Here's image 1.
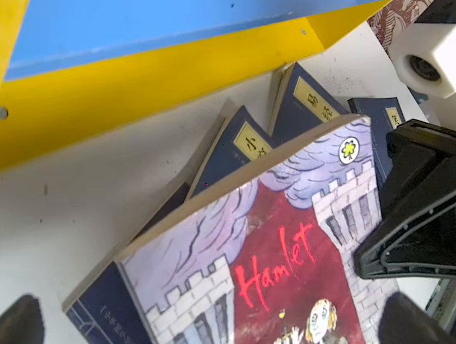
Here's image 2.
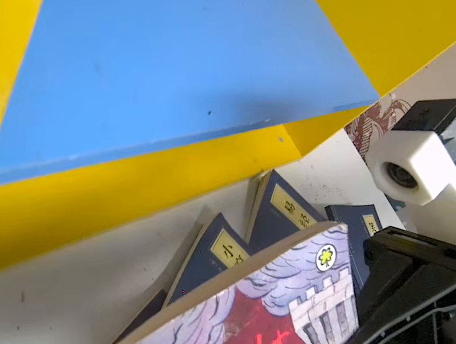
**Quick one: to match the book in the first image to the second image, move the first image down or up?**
down

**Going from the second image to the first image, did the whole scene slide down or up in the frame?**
up

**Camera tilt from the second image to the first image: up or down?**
down

